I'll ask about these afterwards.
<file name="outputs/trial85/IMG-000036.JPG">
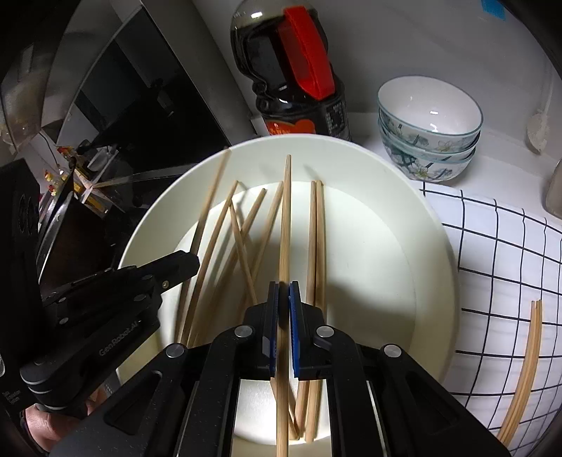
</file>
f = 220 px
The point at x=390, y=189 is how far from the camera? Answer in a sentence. The z-distance from the camera to the point at x=390, y=189 is 0.147 m.
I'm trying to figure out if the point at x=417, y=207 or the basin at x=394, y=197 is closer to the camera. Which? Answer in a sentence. Checking the point at x=417, y=207 against the basin at x=394, y=197, the one with less depth is the point at x=417, y=207.
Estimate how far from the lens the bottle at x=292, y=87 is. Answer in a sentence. The scene depth at the bottle at x=292, y=87 is 0.173 m.
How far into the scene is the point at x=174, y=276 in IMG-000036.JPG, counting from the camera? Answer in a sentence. Along the camera's viewing axis, the point at x=174, y=276 in IMG-000036.JPG is 0.133 m out.
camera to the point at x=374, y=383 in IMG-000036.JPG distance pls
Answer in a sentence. Relative to the camera, the point at x=374, y=383 in IMG-000036.JPG sits at a depth of 0.061 m.
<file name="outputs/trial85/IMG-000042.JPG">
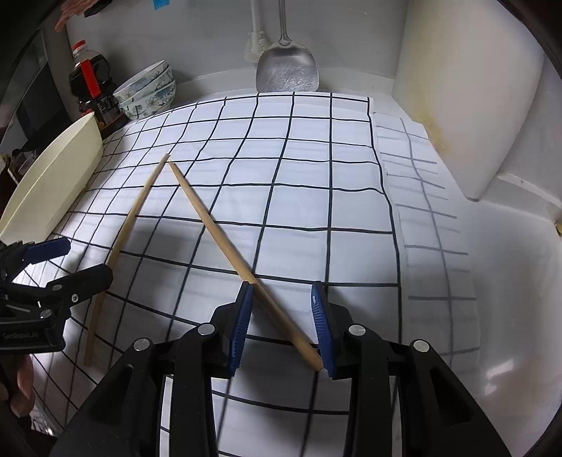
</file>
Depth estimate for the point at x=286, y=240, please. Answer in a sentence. Relative to the camera, the point at x=286, y=240 sits at a depth of 0.149 m.
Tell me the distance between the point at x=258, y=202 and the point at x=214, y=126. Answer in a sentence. The segment joining the point at x=258, y=202 and the point at x=214, y=126 has a length of 0.149 m.
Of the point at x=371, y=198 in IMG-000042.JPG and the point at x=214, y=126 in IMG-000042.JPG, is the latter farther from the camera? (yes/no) Yes.
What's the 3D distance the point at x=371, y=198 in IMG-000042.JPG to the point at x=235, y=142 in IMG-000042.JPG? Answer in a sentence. The actual distance between the point at x=371, y=198 in IMG-000042.JPG and the point at x=235, y=142 in IMG-000042.JPG is close to 0.157 m.
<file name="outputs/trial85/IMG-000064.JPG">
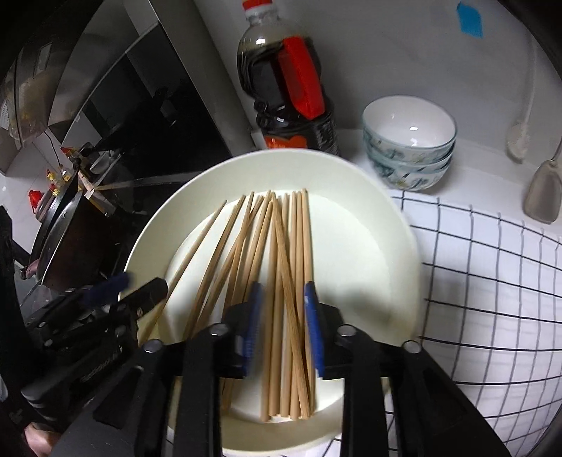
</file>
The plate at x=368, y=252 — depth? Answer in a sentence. Looking through the camera, the plate at x=368, y=252 is about 0.198 m away.
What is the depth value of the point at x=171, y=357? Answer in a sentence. Relative to the camera, the point at x=171, y=357 sits at a depth of 0.066 m.
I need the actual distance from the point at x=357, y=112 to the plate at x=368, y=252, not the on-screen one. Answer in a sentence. Taking depth into account, the point at x=357, y=112 and the plate at x=368, y=252 are 0.219 m apart.
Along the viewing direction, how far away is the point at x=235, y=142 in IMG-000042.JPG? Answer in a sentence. Measured from the camera, the point at x=235, y=142 in IMG-000042.JPG is 0.221 m away.
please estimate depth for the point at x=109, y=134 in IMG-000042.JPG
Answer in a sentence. From the lens, the point at x=109, y=134 in IMG-000042.JPG is about 0.314 m away.
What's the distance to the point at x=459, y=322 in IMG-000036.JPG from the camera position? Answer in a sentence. Seen from the camera, the point at x=459, y=322 in IMG-000036.JPG lies at a depth of 0.079 m.
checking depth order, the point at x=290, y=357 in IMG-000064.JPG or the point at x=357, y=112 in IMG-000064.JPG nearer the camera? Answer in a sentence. Out of the point at x=290, y=357 in IMG-000064.JPG and the point at x=357, y=112 in IMG-000064.JPG, closest to the camera is the point at x=290, y=357 in IMG-000064.JPG.
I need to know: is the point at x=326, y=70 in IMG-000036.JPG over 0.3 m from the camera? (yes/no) No.
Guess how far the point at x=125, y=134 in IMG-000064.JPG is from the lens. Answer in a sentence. The point at x=125, y=134 in IMG-000064.JPG sits 0.344 m from the camera.
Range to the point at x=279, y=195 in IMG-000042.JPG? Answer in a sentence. In camera coordinates, the point at x=279, y=195 in IMG-000042.JPG has a depth of 0.170 m.
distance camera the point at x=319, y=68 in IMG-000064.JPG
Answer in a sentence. The scene depth at the point at x=319, y=68 in IMG-000064.JPG is 0.190 m.
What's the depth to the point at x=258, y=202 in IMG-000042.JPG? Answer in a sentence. The point at x=258, y=202 in IMG-000042.JPG is at a depth of 0.169 m.
